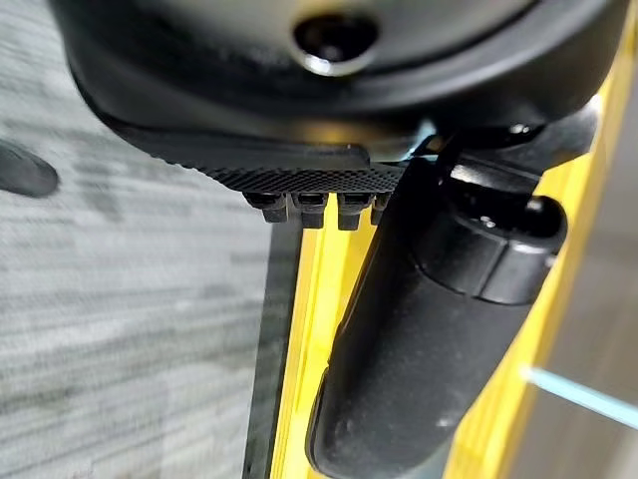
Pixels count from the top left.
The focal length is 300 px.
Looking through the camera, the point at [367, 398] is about 8 cm away.
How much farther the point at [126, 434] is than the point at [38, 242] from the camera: 18 cm.
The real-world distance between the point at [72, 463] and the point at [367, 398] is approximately 83 cm.
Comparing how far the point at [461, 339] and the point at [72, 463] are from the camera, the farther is the point at [72, 463].
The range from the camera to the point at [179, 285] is 66 cm.
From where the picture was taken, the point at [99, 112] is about 6 cm away.
